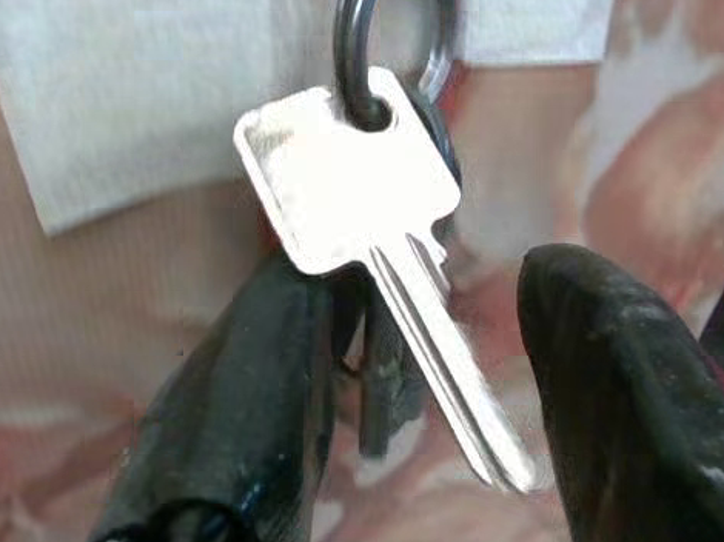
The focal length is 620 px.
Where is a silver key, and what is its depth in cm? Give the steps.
Pixel: (347, 194)
Edges: (307, 90), (507, 488)
Apparent size = sqrt((507 - 307)**2 + (488 - 90)**2) = 445 px
Real size ~ 6.3 cm
Depth = focal length * real size / apparent size = 620 * 6.3 / 445 = 8.8 cm
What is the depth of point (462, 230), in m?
0.128
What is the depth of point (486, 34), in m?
0.104
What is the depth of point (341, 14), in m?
0.084
